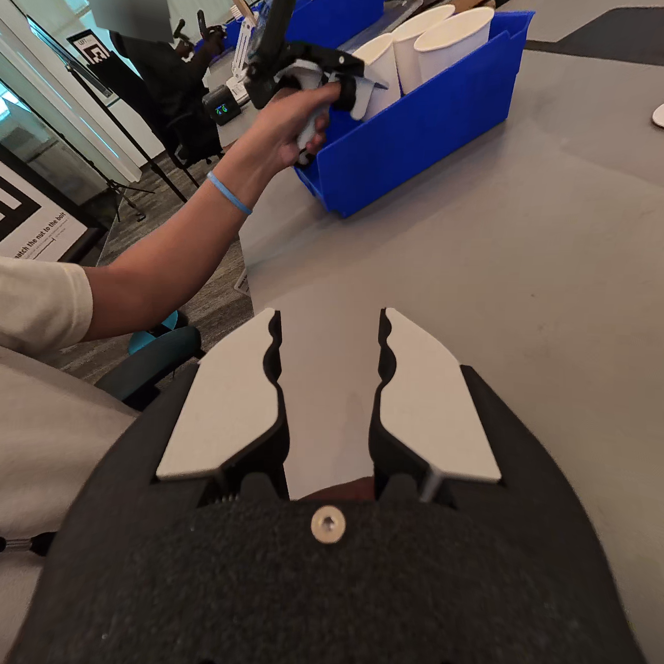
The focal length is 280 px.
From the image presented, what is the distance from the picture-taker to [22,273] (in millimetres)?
311

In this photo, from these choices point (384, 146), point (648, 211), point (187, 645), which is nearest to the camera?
point (187, 645)

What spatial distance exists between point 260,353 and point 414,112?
37.6 centimetres

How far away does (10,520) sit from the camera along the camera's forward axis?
215mm

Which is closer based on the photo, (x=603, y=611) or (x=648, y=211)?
(x=603, y=611)

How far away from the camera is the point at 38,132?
10.945 feet

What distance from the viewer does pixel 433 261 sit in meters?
0.307

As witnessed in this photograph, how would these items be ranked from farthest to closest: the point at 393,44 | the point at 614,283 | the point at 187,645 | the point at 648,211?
the point at 393,44 → the point at 648,211 → the point at 614,283 → the point at 187,645

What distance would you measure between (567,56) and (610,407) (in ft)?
1.768

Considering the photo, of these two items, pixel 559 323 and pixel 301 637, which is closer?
pixel 301 637

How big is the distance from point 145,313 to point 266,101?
1.117 feet

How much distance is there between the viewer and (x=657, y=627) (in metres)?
0.136

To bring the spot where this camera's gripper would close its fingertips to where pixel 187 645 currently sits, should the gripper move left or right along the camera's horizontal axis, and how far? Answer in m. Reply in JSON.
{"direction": "left", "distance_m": 0.019}

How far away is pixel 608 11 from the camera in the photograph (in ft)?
1.430

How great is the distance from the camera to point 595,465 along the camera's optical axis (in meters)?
0.174

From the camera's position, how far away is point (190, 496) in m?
0.057

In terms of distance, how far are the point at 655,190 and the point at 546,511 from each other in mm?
360

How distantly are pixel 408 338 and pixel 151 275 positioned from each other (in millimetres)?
400

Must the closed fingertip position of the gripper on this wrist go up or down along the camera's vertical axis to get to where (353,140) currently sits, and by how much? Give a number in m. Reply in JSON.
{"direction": "up", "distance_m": 0.215}

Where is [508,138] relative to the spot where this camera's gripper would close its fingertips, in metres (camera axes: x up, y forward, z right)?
(0.246, 0.224, 0.233)

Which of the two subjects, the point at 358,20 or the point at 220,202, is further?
the point at 358,20

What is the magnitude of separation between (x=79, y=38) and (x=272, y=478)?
10.352 feet

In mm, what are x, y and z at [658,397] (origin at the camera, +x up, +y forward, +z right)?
(-42, 179, 210)

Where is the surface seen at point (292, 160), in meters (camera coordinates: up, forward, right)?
(0.237, 0.385, -0.055)

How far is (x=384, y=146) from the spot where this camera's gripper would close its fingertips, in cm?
30.9

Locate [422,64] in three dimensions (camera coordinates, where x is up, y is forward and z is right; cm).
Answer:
(34.2, 35.6, 11.6)

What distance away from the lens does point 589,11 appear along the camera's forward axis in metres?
0.455
